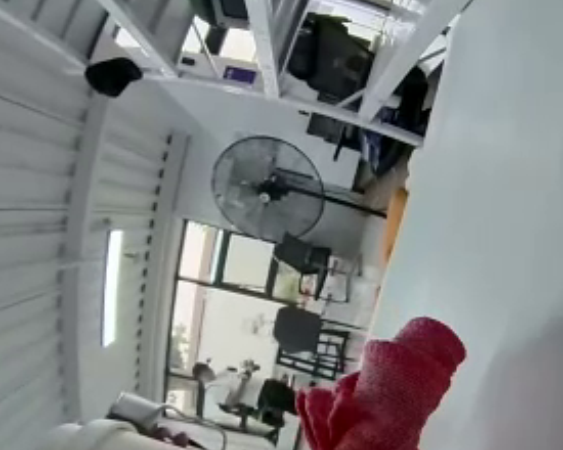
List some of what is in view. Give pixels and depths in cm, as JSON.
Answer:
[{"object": "red cloth", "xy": [381, 393], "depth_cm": 8.8}]

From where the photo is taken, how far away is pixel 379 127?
1.24 m

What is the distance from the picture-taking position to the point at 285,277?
4.68 m

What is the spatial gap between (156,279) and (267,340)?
1929 mm

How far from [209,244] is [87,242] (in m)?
2.07

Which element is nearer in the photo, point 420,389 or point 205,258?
point 420,389

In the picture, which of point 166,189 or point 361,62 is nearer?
point 361,62

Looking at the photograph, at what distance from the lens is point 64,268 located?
8.951 feet

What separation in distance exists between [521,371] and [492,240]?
8.3 cm

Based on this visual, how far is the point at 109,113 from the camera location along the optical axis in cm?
291.4

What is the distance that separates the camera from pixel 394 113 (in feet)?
4.80

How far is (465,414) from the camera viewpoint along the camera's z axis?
11.9cm

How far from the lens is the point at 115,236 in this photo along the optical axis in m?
3.02

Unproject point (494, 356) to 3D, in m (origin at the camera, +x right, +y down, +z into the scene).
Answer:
(0.103, 0.060, 0.117)

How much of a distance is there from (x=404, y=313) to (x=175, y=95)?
4545 millimetres

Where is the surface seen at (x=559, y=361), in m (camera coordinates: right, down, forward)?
(0.104, 0.045, 0.079)

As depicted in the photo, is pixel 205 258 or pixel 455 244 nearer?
pixel 455 244

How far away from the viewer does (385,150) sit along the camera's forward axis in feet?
5.28
